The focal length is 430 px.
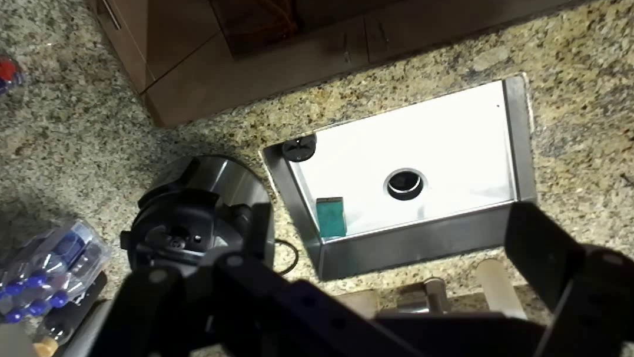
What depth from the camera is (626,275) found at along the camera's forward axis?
0.111 m

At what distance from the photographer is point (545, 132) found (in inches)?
32.70

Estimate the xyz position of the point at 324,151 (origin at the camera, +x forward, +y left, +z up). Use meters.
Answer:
(1.061, -0.019, 0.066)

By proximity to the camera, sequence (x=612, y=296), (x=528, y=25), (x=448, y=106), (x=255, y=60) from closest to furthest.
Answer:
1. (x=612, y=296)
2. (x=528, y=25)
3. (x=448, y=106)
4. (x=255, y=60)

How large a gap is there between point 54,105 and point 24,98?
0.060 m

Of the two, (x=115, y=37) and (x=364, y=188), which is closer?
(x=115, y=37)

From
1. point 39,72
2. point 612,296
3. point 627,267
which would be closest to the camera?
point 612,296

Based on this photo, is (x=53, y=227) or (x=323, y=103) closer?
(x=323, y=103)

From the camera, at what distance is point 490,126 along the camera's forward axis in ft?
3.263

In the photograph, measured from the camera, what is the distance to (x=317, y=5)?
1520 mm

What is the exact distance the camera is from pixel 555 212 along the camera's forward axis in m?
0.920

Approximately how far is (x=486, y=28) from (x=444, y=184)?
437mm

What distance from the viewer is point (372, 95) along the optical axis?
0.812 meters

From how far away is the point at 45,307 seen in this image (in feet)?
2.920

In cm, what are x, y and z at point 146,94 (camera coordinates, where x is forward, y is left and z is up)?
(89.8, 35.7, 17.5)

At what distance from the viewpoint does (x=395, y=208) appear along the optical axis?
1140 millimetres

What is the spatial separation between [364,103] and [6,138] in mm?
754

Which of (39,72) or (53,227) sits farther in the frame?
(53,227)

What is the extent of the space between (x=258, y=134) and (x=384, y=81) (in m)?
0.269

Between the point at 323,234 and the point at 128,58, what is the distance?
0.632 metres

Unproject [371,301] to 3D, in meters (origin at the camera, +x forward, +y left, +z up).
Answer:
(1.057, -0.132, -0.300)

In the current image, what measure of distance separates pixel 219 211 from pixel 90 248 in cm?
45.9

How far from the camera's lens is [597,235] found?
941mm
